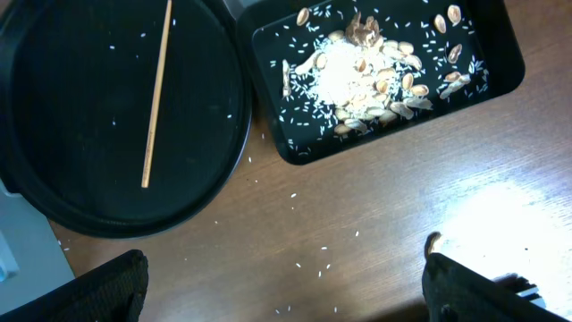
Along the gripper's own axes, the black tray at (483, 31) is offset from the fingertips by 8.8 inches right, 2.7 inches up and 11.2 inches forward.
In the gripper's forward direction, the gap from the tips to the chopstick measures 13.0 inches.
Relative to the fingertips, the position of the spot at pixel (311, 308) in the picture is lower.
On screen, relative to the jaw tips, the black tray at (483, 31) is higher.
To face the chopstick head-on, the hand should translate 6.2 inches left and 2.3 inches up.
